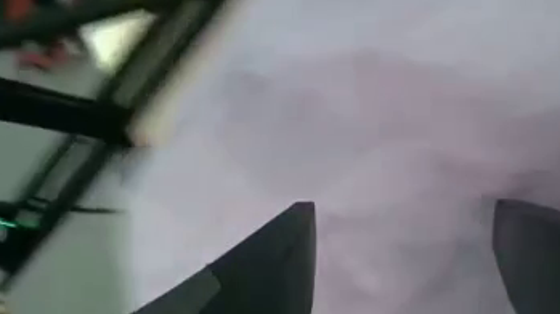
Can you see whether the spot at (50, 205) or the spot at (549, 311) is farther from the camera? spot at (50, 205)
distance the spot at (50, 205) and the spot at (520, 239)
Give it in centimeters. 72.4
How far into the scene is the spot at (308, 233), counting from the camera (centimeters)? 9.7
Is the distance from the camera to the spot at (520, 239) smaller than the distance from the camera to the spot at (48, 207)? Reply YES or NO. YES
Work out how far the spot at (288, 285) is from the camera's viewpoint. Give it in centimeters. 8.4
